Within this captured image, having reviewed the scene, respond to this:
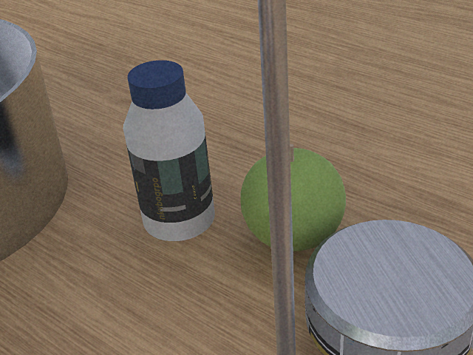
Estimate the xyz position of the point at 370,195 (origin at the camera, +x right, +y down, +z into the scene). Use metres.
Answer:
(0.085, 0.011, 0.422)

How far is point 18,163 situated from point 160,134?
90mm

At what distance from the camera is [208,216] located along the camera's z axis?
15.97 inches

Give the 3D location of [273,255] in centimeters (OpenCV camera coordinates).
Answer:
(1.4, 3.0, 25.6)

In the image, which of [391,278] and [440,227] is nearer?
[391,278]

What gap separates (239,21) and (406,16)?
15.5 centimetres

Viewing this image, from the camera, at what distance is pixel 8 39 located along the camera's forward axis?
44.8 cm

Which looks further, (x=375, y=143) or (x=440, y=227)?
(x=375, y=143)

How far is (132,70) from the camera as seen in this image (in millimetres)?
362

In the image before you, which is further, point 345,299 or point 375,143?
point 375,143

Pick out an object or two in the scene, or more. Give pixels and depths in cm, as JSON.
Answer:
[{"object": "can", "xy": [389, 292], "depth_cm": 31.3}]

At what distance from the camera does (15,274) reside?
0.389 meters

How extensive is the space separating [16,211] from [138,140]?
3.64 inches

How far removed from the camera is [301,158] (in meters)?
0.366

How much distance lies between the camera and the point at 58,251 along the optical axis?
403mm

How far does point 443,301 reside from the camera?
1.004 feet

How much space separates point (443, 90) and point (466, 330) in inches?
10.29

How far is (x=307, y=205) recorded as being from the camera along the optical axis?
0.353 m
